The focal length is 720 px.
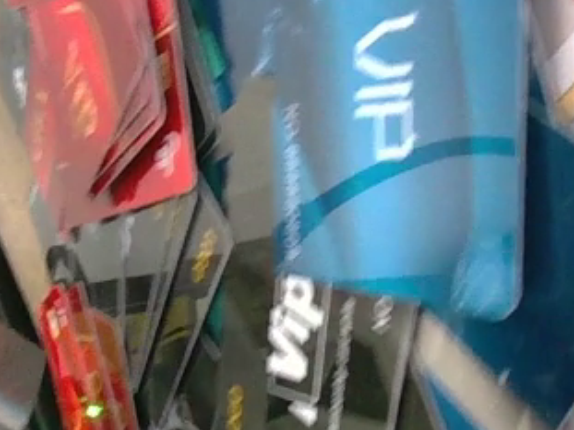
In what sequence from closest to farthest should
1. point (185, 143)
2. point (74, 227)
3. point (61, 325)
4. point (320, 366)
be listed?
point (320, 366) < point (185, 143) < point (74, 227) < point (61, 325)

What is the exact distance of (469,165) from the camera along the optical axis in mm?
97

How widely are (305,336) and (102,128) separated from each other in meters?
0.081

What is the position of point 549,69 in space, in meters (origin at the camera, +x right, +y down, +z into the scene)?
(0.033, -0.019, 0.091)

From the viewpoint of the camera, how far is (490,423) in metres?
0.104

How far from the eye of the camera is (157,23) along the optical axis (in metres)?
0.165

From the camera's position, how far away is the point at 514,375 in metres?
0.099

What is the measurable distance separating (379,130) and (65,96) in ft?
0.412

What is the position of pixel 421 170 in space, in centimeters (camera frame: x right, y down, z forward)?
(2.0, -0.6, 10.4)

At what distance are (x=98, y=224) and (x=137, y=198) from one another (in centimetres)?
4.1

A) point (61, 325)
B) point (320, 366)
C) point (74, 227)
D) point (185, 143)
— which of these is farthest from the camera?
point (61, 325)

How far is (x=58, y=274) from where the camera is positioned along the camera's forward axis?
0.267 meters

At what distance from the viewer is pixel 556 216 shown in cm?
9.1

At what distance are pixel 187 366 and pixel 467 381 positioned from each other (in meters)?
0.095

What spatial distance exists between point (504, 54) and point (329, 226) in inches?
1.71

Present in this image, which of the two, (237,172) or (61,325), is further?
(61,325)

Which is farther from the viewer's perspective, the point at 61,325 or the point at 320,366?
the point at 61,325

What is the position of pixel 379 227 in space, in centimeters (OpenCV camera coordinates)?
(1.4, 0.2, 11.2)

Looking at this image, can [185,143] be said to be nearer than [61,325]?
Yes

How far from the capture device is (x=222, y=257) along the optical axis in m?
0.160

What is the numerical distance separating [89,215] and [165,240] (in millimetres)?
42

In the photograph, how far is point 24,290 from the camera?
321 mm

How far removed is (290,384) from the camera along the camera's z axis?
14.5 cm
